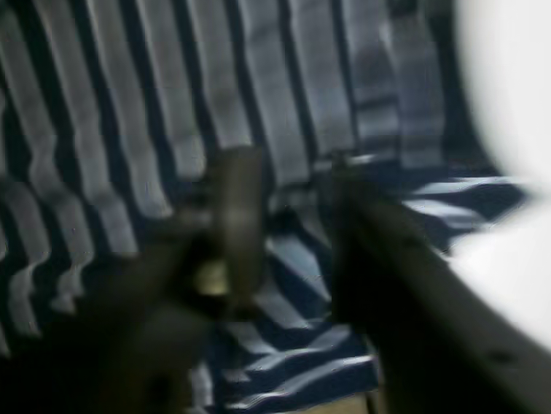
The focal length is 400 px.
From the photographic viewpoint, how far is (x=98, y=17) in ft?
0.697

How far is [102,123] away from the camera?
8.95 inches

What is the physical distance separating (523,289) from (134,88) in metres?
0.250

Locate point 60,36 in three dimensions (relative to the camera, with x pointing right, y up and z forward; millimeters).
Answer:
(-116, 92, 220)

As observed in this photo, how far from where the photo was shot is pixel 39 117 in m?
0.234

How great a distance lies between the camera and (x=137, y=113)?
22.1 cm

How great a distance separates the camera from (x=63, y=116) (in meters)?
0.232

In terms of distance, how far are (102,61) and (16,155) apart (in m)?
0.081

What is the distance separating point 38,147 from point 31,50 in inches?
2.13

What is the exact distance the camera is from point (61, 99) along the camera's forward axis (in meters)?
0.229

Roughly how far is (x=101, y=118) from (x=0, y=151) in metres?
0.071

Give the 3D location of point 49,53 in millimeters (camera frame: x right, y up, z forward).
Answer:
(-124, 84, 223)

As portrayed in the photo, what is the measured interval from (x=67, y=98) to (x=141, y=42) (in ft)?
0.185

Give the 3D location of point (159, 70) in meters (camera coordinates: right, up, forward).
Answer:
(-0.061, 0.072, 0.212)

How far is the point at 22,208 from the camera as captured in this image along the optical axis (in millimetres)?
251

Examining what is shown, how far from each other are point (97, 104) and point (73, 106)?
16 millimetres

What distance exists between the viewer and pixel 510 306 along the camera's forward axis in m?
0.232

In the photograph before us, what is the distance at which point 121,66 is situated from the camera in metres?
0.216
